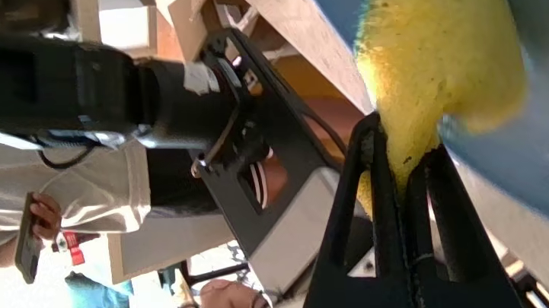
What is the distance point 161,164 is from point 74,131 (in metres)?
0.69

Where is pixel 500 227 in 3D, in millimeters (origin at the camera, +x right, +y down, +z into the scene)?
(123, 40, 254)

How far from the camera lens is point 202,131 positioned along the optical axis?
493 mm

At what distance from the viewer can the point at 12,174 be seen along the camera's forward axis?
102.5 cm

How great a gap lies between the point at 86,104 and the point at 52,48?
4.8 centimetres

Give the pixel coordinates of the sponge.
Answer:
[437, 36]

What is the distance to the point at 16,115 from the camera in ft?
1.26

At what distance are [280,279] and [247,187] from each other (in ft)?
0.33

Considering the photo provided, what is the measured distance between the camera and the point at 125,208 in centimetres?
110.1

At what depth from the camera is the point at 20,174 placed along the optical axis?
103.1cm

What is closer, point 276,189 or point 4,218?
point 276,189

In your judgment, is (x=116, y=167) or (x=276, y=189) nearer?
(x=276, y=189)

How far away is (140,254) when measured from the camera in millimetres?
1561

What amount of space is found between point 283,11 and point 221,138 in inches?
6.41

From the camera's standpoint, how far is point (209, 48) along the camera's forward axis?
0.53 meters

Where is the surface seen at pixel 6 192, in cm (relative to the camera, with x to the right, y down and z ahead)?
(-50.7, 7.4, 102.5)

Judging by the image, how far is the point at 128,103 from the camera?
0.44 m

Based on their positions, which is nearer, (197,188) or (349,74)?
(349,74)
